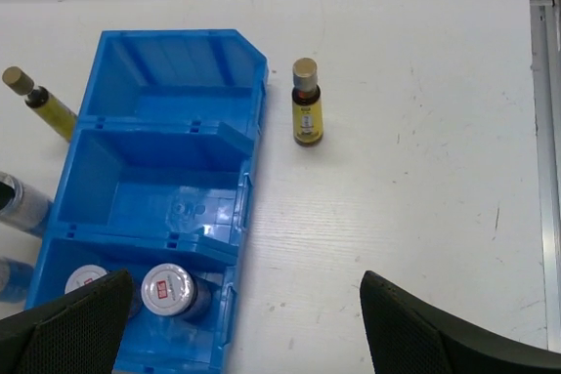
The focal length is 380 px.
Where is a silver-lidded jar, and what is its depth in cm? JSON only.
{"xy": [24, 212], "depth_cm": 48.2}
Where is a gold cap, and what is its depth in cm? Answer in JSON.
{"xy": [14, 77], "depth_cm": 50.3}
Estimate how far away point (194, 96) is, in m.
0.633
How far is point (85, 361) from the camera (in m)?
0.112
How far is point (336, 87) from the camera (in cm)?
60.0
